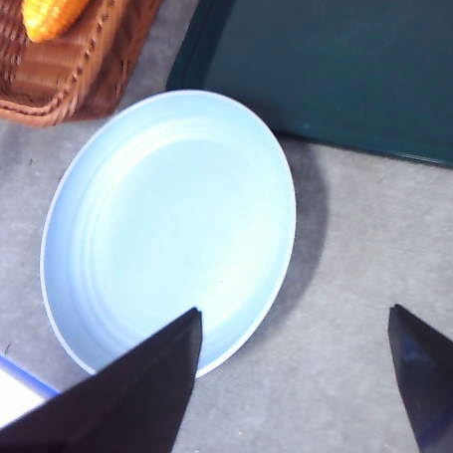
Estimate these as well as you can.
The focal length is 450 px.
(1) How far ahead of your fingertips is the black tray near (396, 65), counting only the way the gripper faces? Tell me briefly.
Solution: 19.4 cm more.
(2) Which way should you move, and how far in each direction, so you point directly at the black tray? Tell me briefly.
Solution: Roughly 6.4 cm to the right and 5.6 cm up.
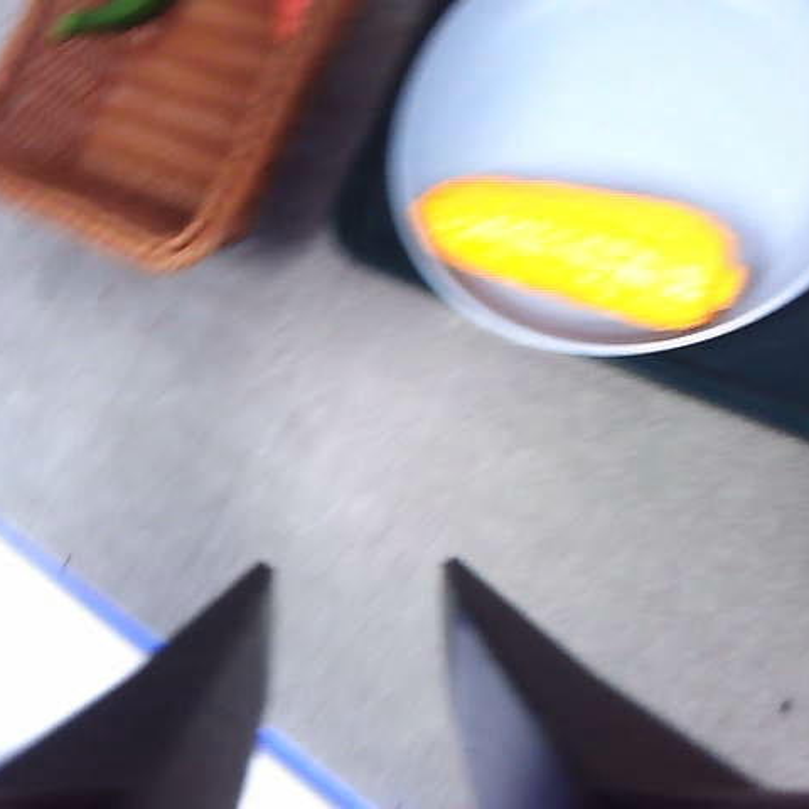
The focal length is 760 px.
(3) How far ahead of your fingertips is the corn, counting only the way the gripper faces? Tell me briefly.
Solution: 19.8 cm more.
(4) Which way should you move, and how far in each direction, so you point directly at the corn? Tell me briefly.
Solution: Roughly 8.8 cm to the right and 1.7 cm up.
